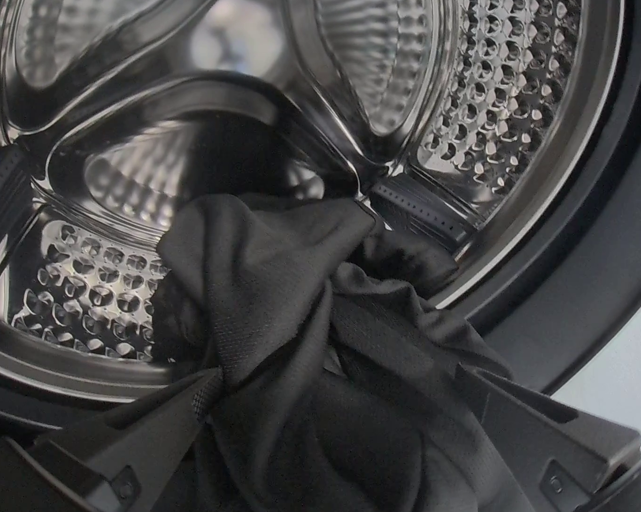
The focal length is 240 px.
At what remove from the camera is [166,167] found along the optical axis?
0.223m

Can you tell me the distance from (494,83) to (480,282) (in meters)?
0.225

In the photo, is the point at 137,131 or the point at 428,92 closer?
the point at 137,131

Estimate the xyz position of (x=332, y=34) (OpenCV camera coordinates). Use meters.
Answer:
(0.008, -0.214, 0.182)

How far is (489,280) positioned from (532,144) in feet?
0.539

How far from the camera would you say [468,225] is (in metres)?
0.206

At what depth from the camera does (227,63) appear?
169 mm

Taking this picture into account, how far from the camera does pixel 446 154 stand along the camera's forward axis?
0.259 meters

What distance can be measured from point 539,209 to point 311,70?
0.741 ft

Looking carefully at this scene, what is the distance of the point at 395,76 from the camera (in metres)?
0.247

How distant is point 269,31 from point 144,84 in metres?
0.117

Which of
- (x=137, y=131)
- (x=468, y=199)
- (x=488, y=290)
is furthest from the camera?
(x=468, y=199)

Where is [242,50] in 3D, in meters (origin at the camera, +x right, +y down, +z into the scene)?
(-0.071, -0.177, 0.166)

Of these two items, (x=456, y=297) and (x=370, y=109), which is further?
(x=370, y=109)

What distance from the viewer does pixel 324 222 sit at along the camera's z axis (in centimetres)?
13.9

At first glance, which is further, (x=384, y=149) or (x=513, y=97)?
(x=384, y=149)

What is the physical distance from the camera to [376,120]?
274 mm

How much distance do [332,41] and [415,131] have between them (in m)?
0.166

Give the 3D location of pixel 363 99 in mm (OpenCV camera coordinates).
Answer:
(48, -183, 249)

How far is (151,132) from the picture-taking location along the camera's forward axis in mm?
191

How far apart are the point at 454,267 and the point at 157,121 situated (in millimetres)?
276

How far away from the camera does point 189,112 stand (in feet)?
0.626

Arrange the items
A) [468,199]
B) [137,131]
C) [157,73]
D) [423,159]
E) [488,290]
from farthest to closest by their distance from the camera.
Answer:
[423,159], [468,199], [137,131], [157,73], [488,290]
